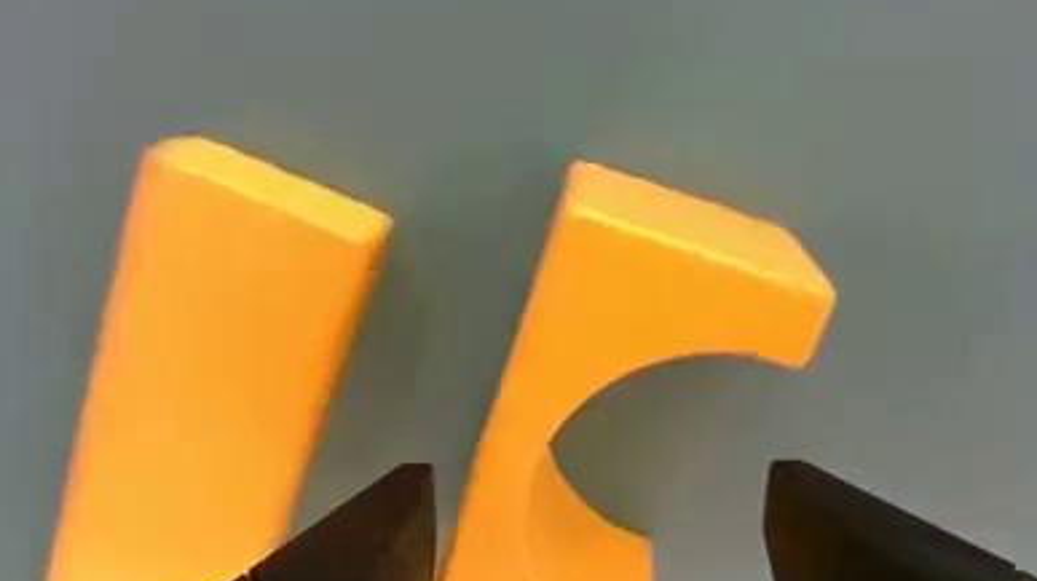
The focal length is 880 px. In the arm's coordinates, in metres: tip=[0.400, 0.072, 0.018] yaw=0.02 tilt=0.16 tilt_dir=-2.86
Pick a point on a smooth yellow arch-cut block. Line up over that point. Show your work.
Smooth yellow arch-cut block: at (529, 394)
Going straight down, the gripper lands at: (632, 432)
Offset right in the picture: about -0.011 m
Offset up in the picture: about 0.018 m
Picture right, in the arm's axes = (cos(yaw), sin(yaw)) = (cos(0.02), sin(0.02)) = (1.000, 0.020)
Picture up, in the arm's axes = (-sin(yaw), cos(yaw)) = (-0.020, 1.000)
Move = offset right * picture right + offset up * picture up = -0.011 * (1.000, 0.020) + 0.018 * (-0.020, 1.000) = (-0.011, 0.018) m
Goal = tip + move = (0.400, 0.072) + (-0.011, 0.018) = (0.389, 0.090) m
Length of the move = sqrt((-0.011)^2 + 0.018^2) = 0.021 m
Lined up before moving (within 0.02 m)? 0.021 >= 0.02, so no
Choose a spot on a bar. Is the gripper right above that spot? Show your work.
Bar: at (199, 408)
Going straight down, the gripper lands at: (632, 432)
Offset right in the picture: about -0.056 m
Offset up in the picture: about 0.009 m
Picture right, in the arm's axes = (cos(yaw), sin(yaw)) = (cos(0.02), sin(0.02)) = (1.000, 0.020)
Picture up, in the arm's axes = (-sin(yaw), cos(yaw)) = (-0.020, 1.000)
Move = offset right * picture right + offset up * picture up = -0.056 * (1.000, 0.020) + 0.009 * (-0.020, 1.000) = (-0.056, 0.008) m
Goal = tip + move = (0.400, 0.072) + (-0.056, 0.008) = (0.344, 0.080) m
Length of the move = sqrt((-0.056)^2 + 0.008^2) = 0.057 m
Lined up (within 0.02 m)? 0.057 >= 0.02, so no
